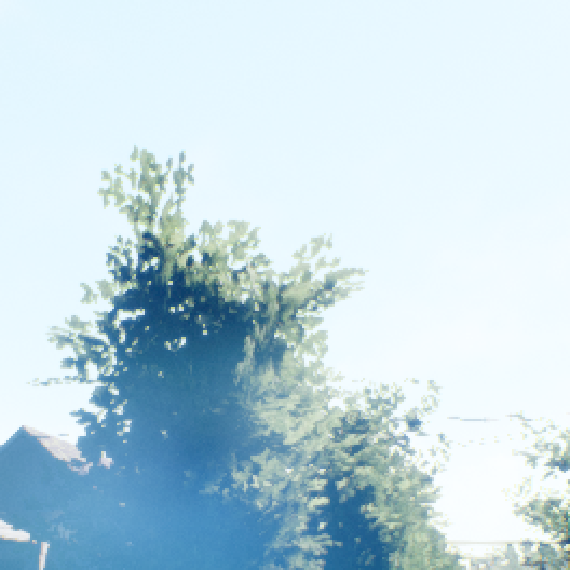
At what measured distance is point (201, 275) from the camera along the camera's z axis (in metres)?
7.71

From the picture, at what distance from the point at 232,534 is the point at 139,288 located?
11.4ft

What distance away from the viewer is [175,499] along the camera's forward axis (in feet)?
22.5

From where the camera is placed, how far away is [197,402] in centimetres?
630

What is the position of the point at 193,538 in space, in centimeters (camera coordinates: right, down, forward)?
(-91, 254, 649)

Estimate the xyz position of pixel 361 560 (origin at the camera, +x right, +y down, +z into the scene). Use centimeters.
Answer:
(163, 580, 1388)

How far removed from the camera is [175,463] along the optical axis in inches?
253

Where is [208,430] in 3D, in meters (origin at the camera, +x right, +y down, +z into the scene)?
(-0.74, 1.43, 6.51)

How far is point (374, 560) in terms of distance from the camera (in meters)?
14.4

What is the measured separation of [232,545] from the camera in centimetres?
631

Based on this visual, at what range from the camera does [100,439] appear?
673cm

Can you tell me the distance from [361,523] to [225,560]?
9337 millimetres

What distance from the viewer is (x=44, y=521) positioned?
588 centimetres

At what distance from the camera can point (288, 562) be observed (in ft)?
22.7
